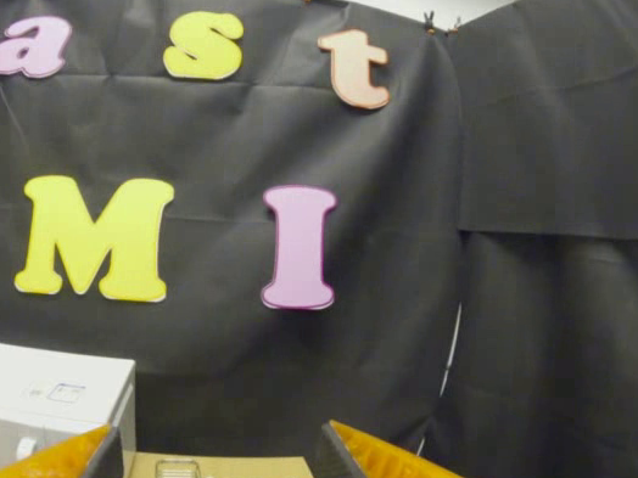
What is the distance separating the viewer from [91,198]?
74.3 cm

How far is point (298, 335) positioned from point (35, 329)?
607 millimetres

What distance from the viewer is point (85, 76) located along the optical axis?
728 millimetres

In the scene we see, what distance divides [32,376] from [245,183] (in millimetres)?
618

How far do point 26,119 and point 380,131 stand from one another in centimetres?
84.4

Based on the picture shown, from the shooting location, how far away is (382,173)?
36.13 inches

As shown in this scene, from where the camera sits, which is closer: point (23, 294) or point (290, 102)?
point (23, 294)

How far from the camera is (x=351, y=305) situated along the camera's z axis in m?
0.898

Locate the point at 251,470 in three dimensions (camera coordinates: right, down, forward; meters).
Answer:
(-0.108, 0.531, 0.657)

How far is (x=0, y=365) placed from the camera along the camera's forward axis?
1.514 feet

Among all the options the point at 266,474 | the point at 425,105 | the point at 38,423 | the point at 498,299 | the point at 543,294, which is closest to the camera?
the point at 38,423

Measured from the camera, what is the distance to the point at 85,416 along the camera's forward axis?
387mm

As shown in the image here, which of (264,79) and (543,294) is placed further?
(264,79)

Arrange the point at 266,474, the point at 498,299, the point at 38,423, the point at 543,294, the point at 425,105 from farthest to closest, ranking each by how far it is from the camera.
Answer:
the point at 425,105 → the point at 498,299 → the point at 543,294 → the point at 266,474 → the point at 38,423

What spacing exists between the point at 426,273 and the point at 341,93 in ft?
1.765

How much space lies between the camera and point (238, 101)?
0.846 m

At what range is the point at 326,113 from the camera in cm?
90.2

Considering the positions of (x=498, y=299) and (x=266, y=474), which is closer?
(x=266, y=474)

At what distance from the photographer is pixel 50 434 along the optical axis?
0.333 meters

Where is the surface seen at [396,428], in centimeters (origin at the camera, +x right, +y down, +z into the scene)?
(23.9, 55.5, 92.2)

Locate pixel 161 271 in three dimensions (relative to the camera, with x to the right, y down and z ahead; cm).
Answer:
(-33.6, 7.8, 78.3)

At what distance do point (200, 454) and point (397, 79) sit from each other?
3.927 ft

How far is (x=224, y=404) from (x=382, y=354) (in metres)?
0.404
